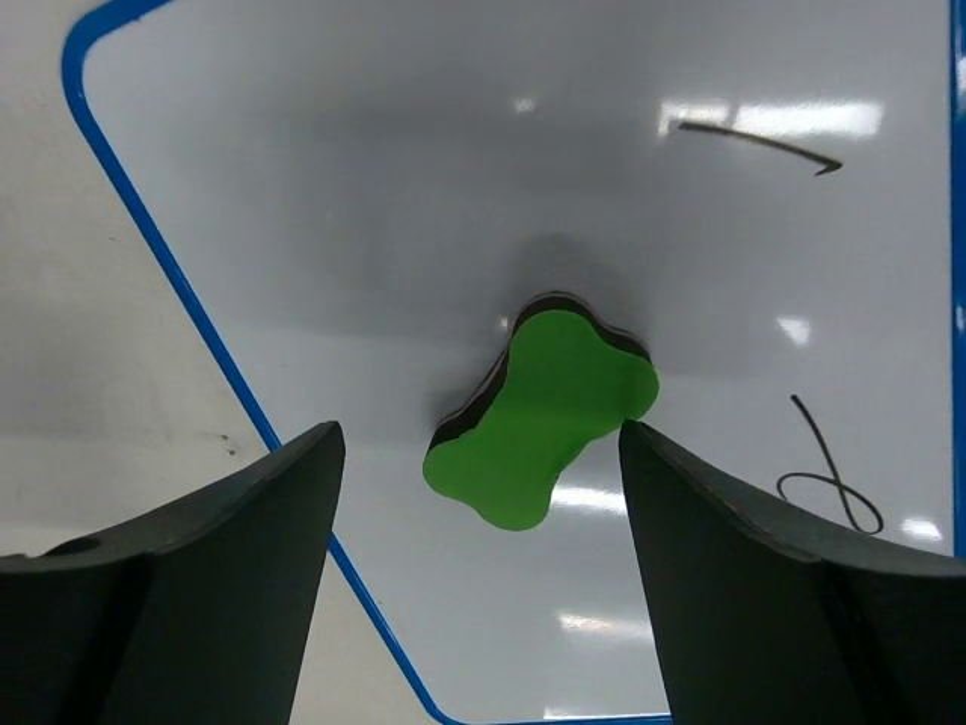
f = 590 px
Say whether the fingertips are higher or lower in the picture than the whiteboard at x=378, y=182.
lower
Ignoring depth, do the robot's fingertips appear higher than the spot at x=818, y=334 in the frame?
nope
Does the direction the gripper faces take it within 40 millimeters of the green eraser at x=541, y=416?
yep
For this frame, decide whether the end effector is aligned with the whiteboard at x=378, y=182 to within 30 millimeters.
nope
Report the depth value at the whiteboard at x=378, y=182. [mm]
157 millimeters
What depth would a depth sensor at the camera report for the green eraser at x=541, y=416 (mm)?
162 millimeters
